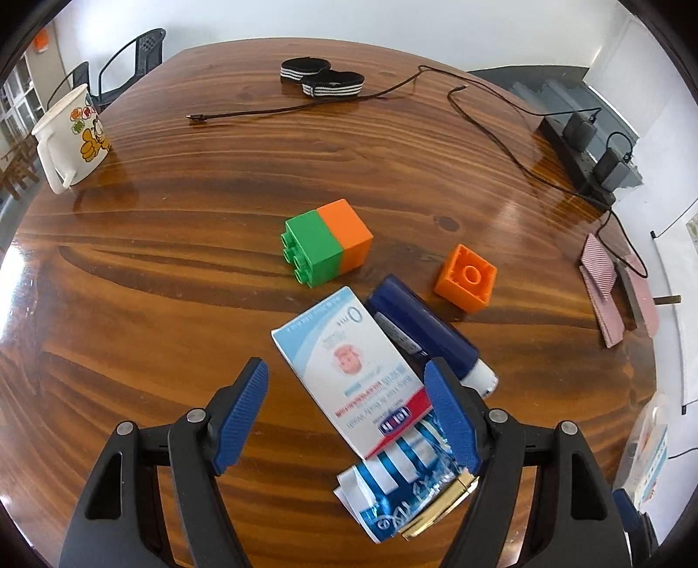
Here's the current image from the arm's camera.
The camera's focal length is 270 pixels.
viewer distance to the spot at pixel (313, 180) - 7.6 inches.
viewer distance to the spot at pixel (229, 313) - 5.8 inches.
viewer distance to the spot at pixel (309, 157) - 8.1 inches.
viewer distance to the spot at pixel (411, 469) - 3.9 inches.
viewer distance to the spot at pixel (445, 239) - 7.4 inches.
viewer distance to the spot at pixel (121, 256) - 5.9 inches.
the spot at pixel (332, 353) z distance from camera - 4.7 inches.
